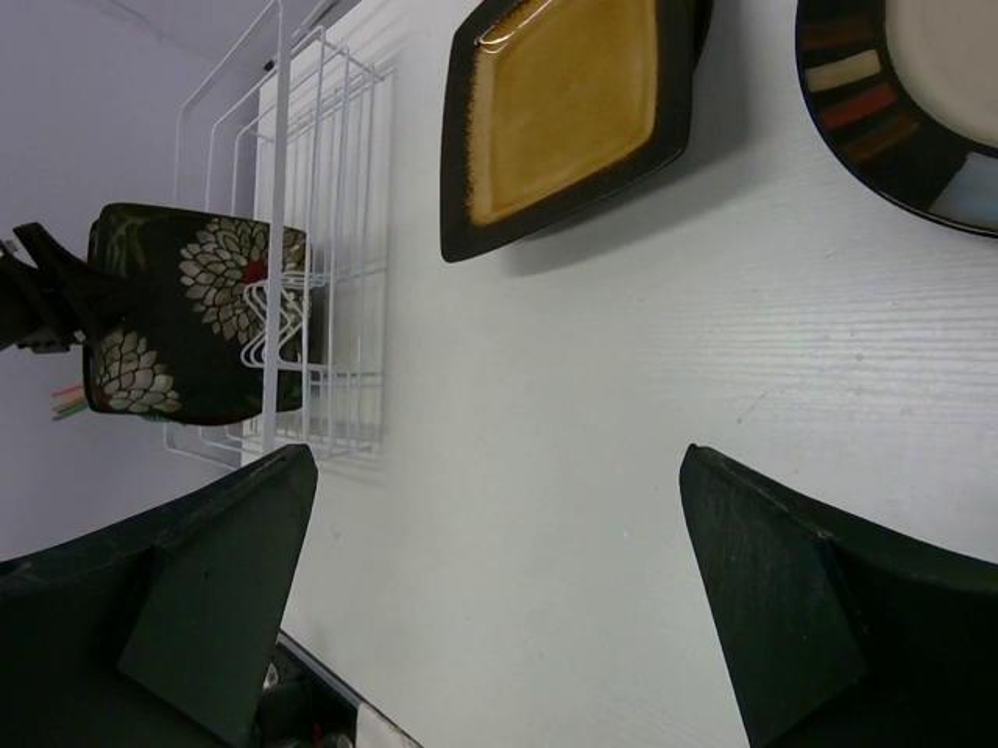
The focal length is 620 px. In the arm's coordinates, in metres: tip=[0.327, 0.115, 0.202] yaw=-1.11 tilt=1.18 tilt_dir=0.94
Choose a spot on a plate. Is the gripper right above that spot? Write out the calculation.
Plate: at (898, 86)
Going straight down, the gripper lands at: (822, 445)
Gap right in the picture ≈ 0.045 m
Gap up in the picture ≈ 0.147 m
Picture right, in the arm's axes = (cos(yaw), sin(yaw)) = (cos(-1.11), sin(-1.11)) = (0.445, -0.896)
Picture up, in the arm's axes = (-sin(yaw), cos(yaw)) = (0.896, 0.445)
Move = gap right · picture right + gap up · picture up = 0.045 · (0.445, -0.896) + 0.147 · (0.896, 0.445) = (0.152, 0.025) m
Goal = tip + move = (0.327, 0.115) + (0.152, 0.025) = (0.479, 0.140) m
Length of the move = √(0.152² + 0.025²) = 0.154 m
Lined up (within 0.02 m)? 0.154 ≥ 0.02, so no
